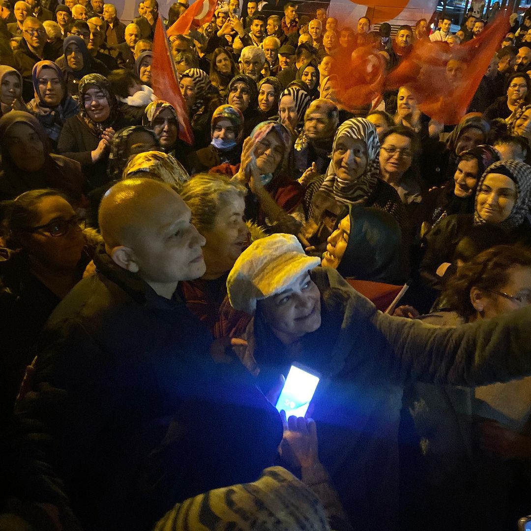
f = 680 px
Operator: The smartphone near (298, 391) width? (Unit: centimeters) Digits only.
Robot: 7.3
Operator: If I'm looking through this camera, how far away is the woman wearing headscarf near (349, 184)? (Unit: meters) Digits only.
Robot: 2.383
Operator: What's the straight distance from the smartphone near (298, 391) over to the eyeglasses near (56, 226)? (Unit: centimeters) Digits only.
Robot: 87.0
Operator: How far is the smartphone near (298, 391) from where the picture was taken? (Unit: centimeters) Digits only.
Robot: 159.9
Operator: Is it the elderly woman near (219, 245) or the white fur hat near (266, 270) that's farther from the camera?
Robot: elderly woman
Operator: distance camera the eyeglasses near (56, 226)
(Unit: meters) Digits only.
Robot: 1.960
